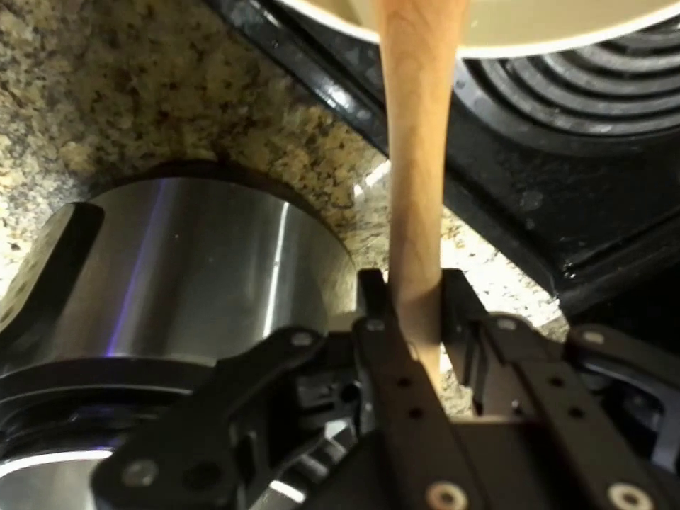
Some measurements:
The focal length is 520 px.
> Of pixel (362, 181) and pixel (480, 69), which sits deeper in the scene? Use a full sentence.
Between pixel (362, 181) and pixel (480, 69), the object deeper in the scene is pixel (362, 181).
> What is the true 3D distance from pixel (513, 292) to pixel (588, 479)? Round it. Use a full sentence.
The 3D distance between pixel (513, 292) and pixel (588, 479) comes to 43 centimetres.
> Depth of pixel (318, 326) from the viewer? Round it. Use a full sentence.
Looking through the camera, pixel (318, 326) is about 32 centimetres away.
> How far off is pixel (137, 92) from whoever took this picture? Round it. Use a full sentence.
The z-distance from the camera to pixel (137, 92) is 33 centimetres.
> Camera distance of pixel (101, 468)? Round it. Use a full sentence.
The estimated depth of pixel (101, 468) from the camera is 8 centimetres.
